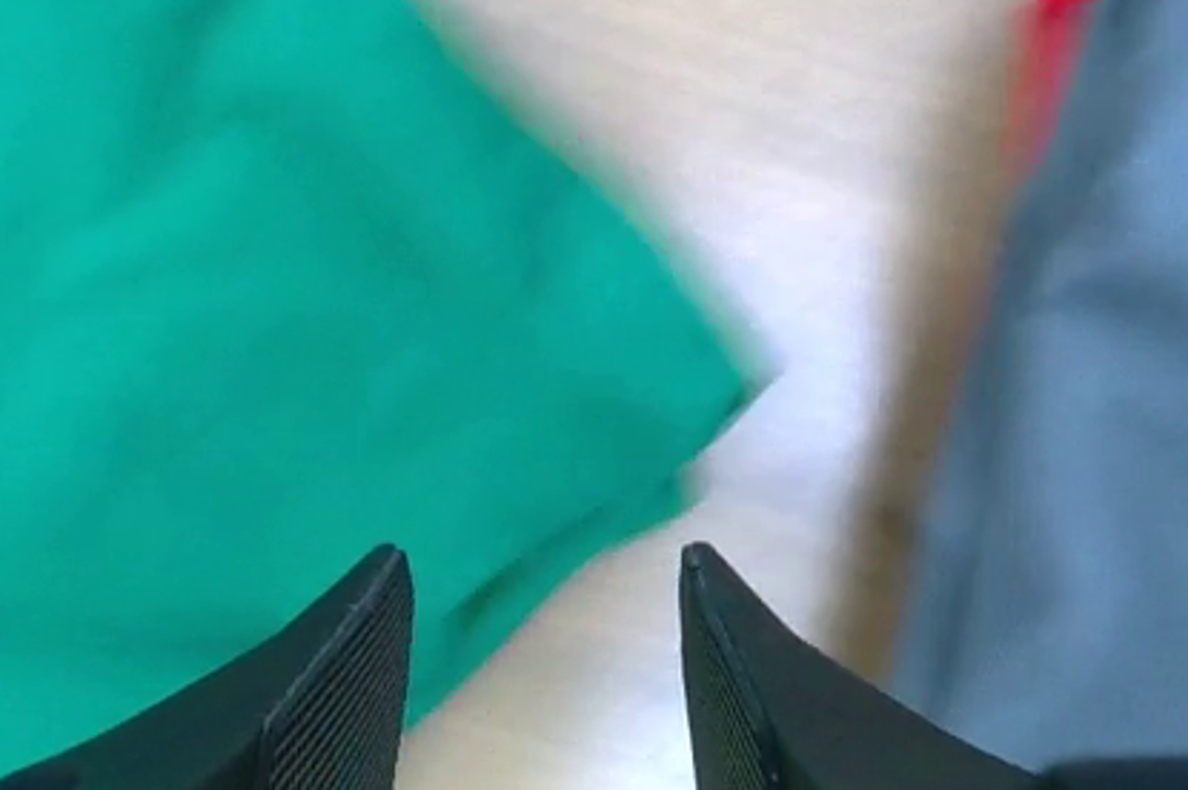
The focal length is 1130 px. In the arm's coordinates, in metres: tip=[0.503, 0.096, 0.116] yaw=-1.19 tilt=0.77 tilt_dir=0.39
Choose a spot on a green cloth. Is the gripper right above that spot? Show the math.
Green cloth: at (115, 279)
Where the gripper would land: (560, 473)
Offset right in the image ≈ -0.093 m
Offset up in the image ≈ 0.042 m
Image right, in the arm's axes = (cos(yaw), sin(yaw)) = (cos(-1.19), sin(-1.19)) = (0.372, -0.928)
Image up, in the arm's axes = (-sin(yaw), cos(yaw)) = (0.928, 0.372)
Move = offset right × image right + offset up × image up = -0.093 × (0.372, -0.928) + 0.042 × (0.928, 0.372) = (0.004, 0.102) m
New position = tip + move = (0.503, 0.096) + (0.004, 0.102) = (0.507, 0.198) m
Distance to move = √(0.004² + 0.102²) = 0.102 m
Lined up (within 0.02 m)? 0.102 ≥ 0.02, so no
